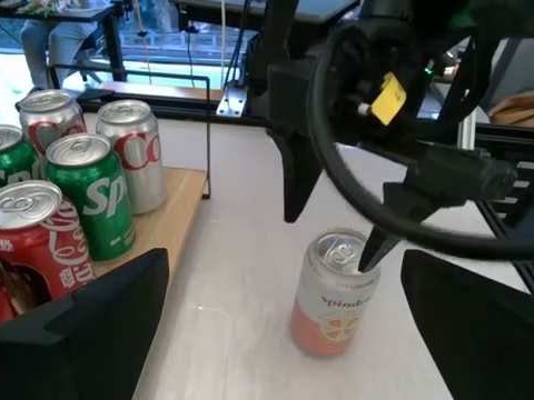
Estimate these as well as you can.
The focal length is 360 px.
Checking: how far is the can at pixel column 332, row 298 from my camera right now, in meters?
About 0.294 m
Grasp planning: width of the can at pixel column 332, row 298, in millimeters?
About 62 mm
